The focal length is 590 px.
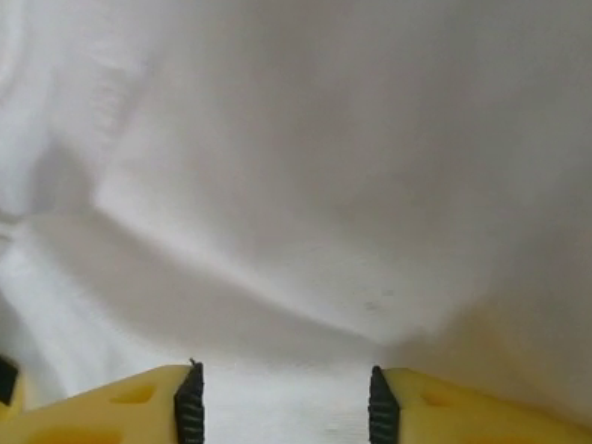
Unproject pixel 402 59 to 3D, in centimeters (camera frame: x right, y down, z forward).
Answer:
(1.5, -2.2, 7.9)

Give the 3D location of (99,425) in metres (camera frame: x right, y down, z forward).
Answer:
(-0.024, 0.025, 0.072)

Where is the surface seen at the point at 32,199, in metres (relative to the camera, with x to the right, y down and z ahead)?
(-0.084, -0.007, 0.183)

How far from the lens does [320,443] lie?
0.127 m

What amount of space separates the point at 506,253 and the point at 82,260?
12.5 cm

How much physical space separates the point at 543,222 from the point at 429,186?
0.053ft

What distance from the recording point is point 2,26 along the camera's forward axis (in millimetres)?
154

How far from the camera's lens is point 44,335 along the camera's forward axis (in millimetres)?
210

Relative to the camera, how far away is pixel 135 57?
0.119 meters

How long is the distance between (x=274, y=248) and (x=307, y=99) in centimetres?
3.2

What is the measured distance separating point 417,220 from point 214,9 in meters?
0.050

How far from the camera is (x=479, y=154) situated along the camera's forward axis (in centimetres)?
7.7

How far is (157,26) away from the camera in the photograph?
11.0 cm

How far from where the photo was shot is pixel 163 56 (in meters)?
0.113

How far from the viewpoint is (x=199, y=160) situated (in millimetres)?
118

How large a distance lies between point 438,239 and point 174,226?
0.067 meters

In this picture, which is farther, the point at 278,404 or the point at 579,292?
the point at 278,404

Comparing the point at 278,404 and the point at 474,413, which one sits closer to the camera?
the point at 474,413

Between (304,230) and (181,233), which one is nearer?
(304,230)

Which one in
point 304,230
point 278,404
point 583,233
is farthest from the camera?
point 278,404

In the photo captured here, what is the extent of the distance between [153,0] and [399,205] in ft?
0.202

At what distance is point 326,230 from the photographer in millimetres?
101

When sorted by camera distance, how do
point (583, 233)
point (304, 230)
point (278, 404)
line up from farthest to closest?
1. point (278, 404)
2. point (304, 230)
3. point (583, 233)
